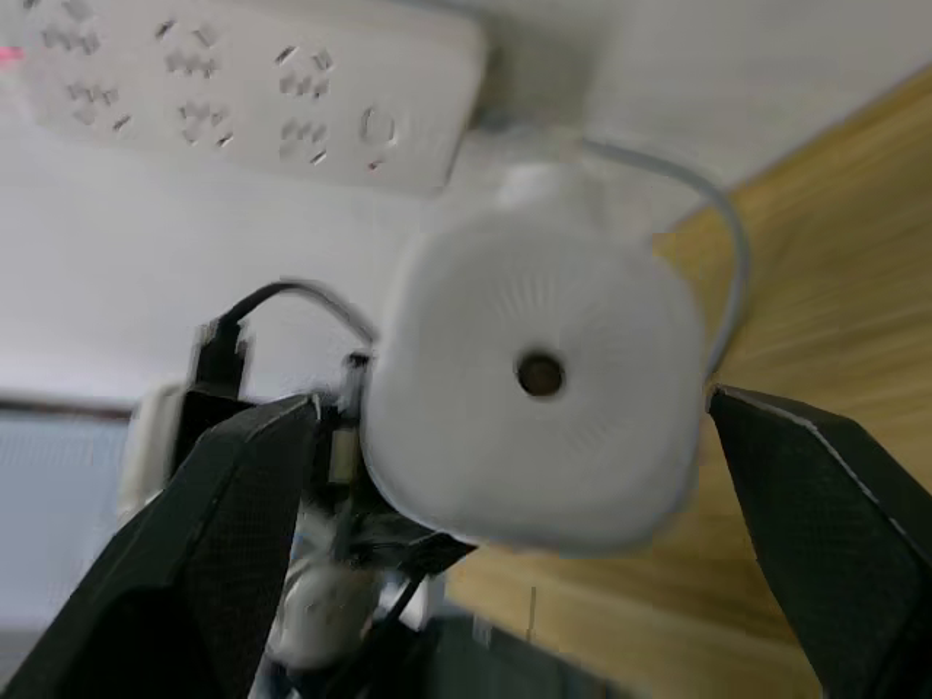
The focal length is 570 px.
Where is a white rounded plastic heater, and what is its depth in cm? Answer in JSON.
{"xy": [532, 414], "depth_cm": 9.6}
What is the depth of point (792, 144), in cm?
28.5
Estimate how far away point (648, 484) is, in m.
0.09
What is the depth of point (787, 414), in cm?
8.2
